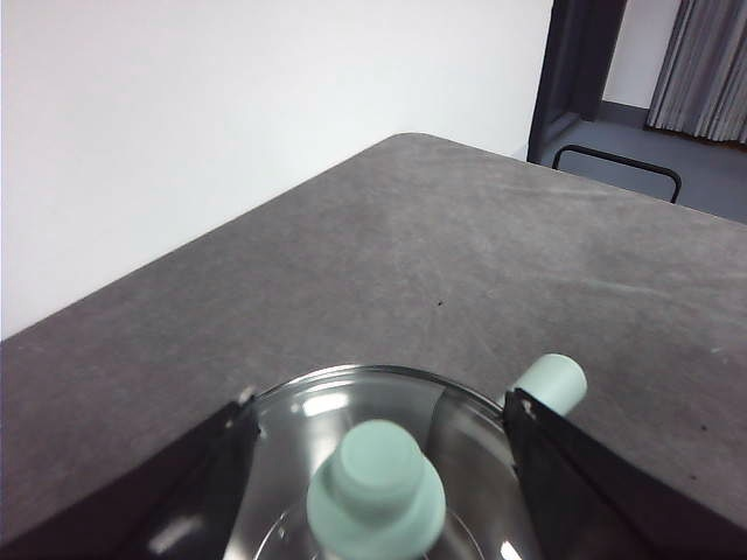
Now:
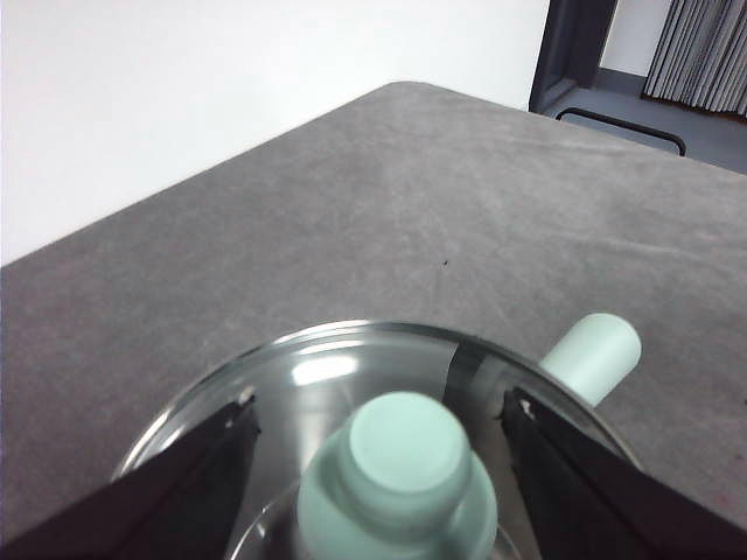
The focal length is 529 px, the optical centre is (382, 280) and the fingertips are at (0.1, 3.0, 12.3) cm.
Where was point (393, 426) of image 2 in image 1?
[371, 444]
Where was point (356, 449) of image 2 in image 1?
[344, 460]
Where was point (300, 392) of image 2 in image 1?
[310, 421]
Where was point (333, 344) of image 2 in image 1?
[336, 383]
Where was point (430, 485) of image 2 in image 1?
[394, 483]
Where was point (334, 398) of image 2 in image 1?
[337, 425]
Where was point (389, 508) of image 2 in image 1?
[366, 499]
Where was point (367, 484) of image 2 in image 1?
[350, 483]
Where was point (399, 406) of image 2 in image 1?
[376, 430]
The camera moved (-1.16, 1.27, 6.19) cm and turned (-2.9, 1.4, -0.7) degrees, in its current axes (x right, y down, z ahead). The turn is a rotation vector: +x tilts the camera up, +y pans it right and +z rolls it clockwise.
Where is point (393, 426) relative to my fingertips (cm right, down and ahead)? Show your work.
Same point in image 1: (371, 444)
Lens distortion: small
Without the rotation = (371, 444) rotated by (2.9, -1.4, 0.7) degrees = (356, 415)
Parallax in x = 356 - 393 = -37 px
Pixels from centre = 356 - 382 = -26 px
Depth = (focal length · move right - pixels from centre · move ahead) / parallax = (529 · (-1.16) - (-26) · 6.19) / (-37) = (-613.64 - (-160.94)) / (-37) = -452.7 / (-37) = 12.2 cm
Right of the camera = (x - centre x) · depth / focal length = (393 - 382) · 12.2 / 529 = 0.3 cm
Down from the camera = (y - centre y) · depth / focal length = (426 - 280) · 12.2 / 529 = 3.4 cm
Offset = (right, down, depth) - fingertips = (0.3, 3.4, 12.2) - (0.1, 3.0, 12.3) = (0.2, 0.4, -0.1) cm
Between the fingers? yes
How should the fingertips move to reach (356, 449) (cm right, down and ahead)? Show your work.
Same point in image 1: (344, 460)
Lens distortion: small
Without the rotation = (344, 460) rotated by (2.9, -1.4, 0.7) degrees = (330, 430)
Parallax in x = 330 - 356 = -26 px
Pixels from centre = 330 - 382 = -52 px
Depth = (focal length · move right - pixels from centre · move ahead) / parallax = (529 · (-1.16) - (-52) · 6.19) / (-26) = (-613.64 - (-321.88)) / (-26) = -291.76 / (-26) = 11.2 cm
Right of the camera = (x - centre x) · depth / focal length = (356 - 382) · 11.2 / 529 = -0.6 cm
Down from the camera = (y - centre y) · depth / focal length = (449 - 280) · 11.2 / 529 = 3.6 cm
Offset = (right, down, depth) - fingertips = (-0.6, 3.6, 11.2) - (0.1, 3.0, 12.3) = (-0.7, 0.6, -1.1) cm
Between the fingers? yes
